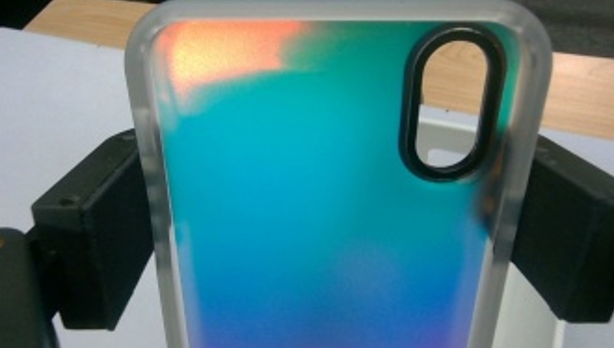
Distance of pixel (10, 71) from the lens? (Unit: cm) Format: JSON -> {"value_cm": 47.4}
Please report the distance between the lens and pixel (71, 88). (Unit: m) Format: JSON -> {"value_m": 0.436}
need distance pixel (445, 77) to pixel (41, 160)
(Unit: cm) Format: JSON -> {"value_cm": 39.8}
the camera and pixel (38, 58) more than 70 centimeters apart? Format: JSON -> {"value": false}
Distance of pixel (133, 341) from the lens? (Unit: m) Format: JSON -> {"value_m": 0.278}
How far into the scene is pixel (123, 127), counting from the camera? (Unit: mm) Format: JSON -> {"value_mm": 393}
